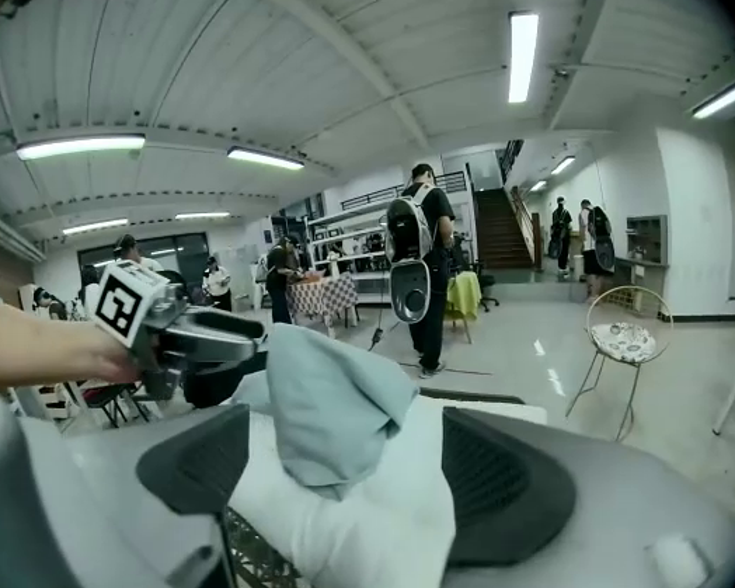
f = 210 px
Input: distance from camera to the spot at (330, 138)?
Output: Roughly 2821 millimetres from the viewpoint.
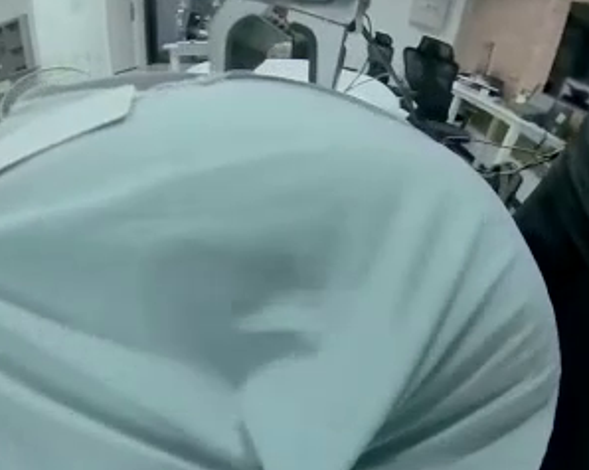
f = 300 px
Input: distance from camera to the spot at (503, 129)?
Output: Roughly 2927 millimetres from the viewpoint.
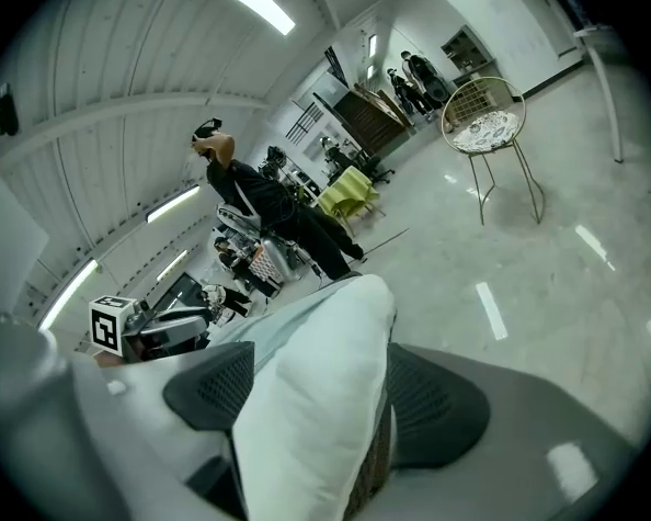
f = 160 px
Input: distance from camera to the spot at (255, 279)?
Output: Roughly 3105 millimetres from the viewpoint.
